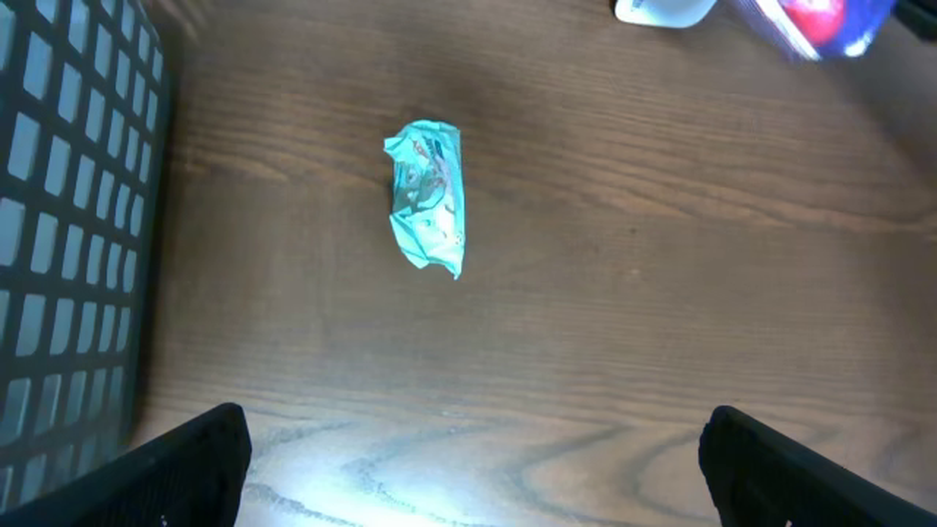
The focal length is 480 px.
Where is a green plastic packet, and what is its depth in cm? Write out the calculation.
Position in the image: (425, 148)
Endpoints: (420, 120), (430, 262)
Apparent size = sqrt((430 - 420)^2 + (262 - 120)^2) = 142 px
Physical size ≈ 10.6 cm
Depth = focal length * physical size / apparent size = 480 * 10.6 / 142 = 35.8 cm
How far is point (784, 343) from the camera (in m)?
0.417
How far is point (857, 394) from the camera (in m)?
0.420
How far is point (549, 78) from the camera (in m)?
0.424
